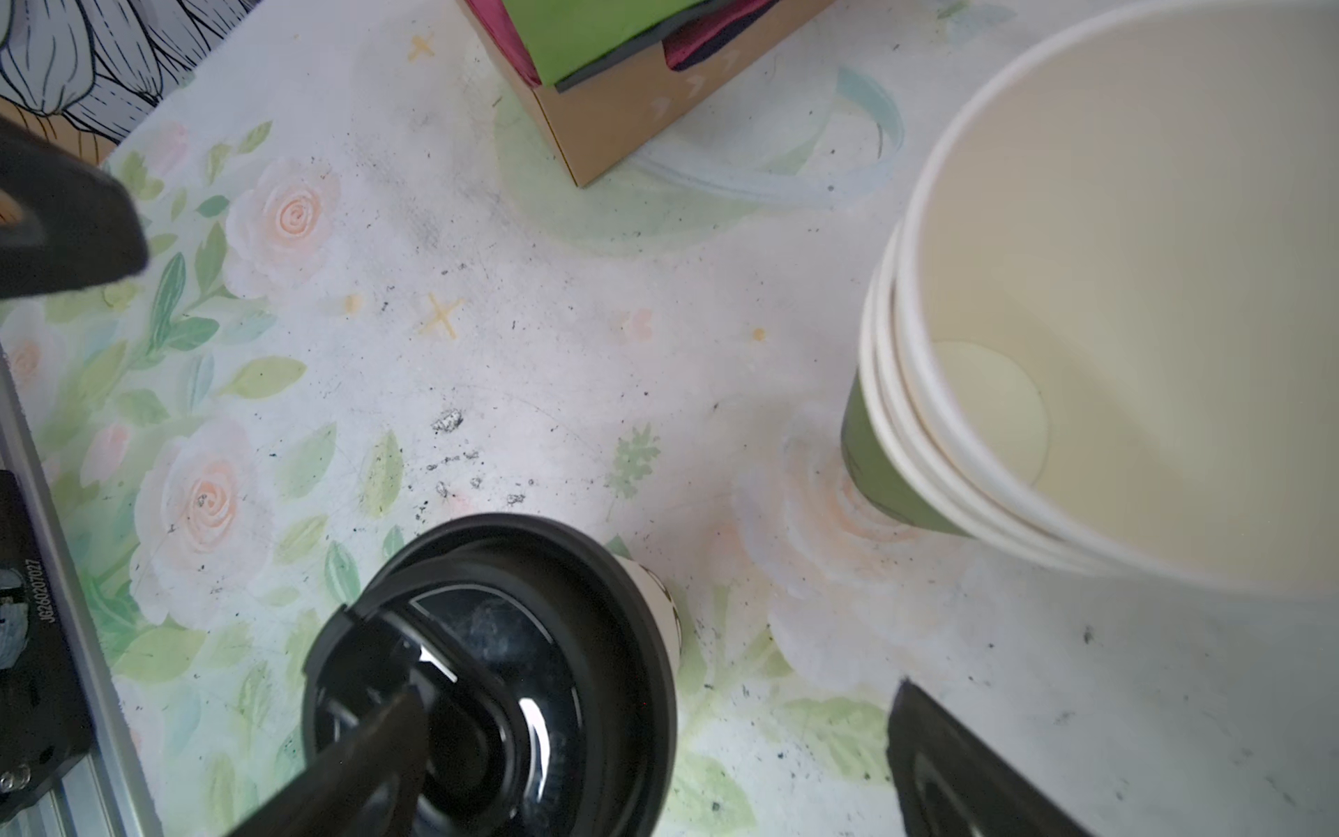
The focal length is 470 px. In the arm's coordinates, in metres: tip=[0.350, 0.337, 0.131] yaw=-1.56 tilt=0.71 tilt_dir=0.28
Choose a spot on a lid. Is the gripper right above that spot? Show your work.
Lid: pixel (579, 616)
Spot straight below the gripper: (659, 699)
Offset right in the image ≈ -0.015 m
Offset up in the image ≈ 0.017 m
Image right, in the arm's axes = (cos(yaw), sin(yaw)) = (cos(-1.56), sin(-1.56)) = (0.011, -1.000)
Image up, in the arm's axes = (-sin(yaw), cos(yaw)) = (1.000, 0.011)
Move = offset right · image right + offset up · image up = -0.015 · (0.011, -1.000) + 0.017 · (1.000, 0.011) = (0.017, 0.015) m
Target = tip + move = (0.350, 0.337) + (0.017, 0.015) = (0.367, 0.352) m
Distance to move = √(0.017² + 0.015²) = 0.023 m
Lined up (within 0.02 m)? 0.023 ≥ 0.02, so no
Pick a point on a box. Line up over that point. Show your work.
Box: pixel (616, 109)
Spot straight below the gripper: (659, 699)
Offset right in the image ≈ -0.037 m
Offset up in the image ≈ 0.229 m
Image right, in the arm's axes = (cos(yaw), sin(yaw)) = (cos(-1.56), sin(-1.56)) = (0.011, -1.000)
Image up, in the arm's axes = (-sin(yaw), cos(yaw)) = (1.000, 0.011)
Move = offset right · image right + offset up · image up = -0.037 · (0.011, -1.000) + 0.229 · (1.000, 0.011) = (0.229, 0.040) m
Target = tip + move = (0.350, 0.337) + (0.229, 0.040) = (0.579, 0.377) m
Distance to move = √(0.229² + 0.040²) = 0.232 m
Lined up before the move (within 0.02 m)? 0.232 ≥ 0.02, so no
